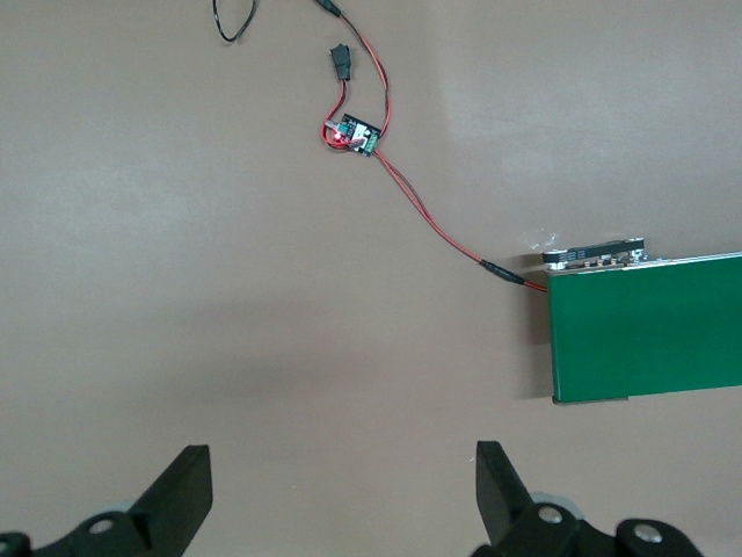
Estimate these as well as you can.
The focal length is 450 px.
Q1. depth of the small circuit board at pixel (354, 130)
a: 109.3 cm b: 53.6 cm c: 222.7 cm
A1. b: 53.6 cm

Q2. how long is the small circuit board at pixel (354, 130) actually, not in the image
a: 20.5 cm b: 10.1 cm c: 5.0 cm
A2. c: 5.0 cm

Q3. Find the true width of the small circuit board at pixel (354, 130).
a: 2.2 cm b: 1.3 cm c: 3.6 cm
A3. c: 3.6 cm

